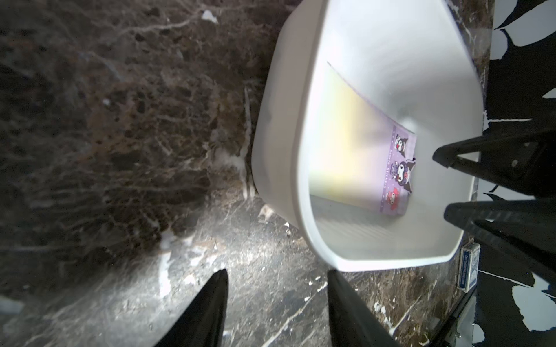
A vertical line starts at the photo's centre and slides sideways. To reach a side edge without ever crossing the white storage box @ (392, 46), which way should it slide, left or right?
left
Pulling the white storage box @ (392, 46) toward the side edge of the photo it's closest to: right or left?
right
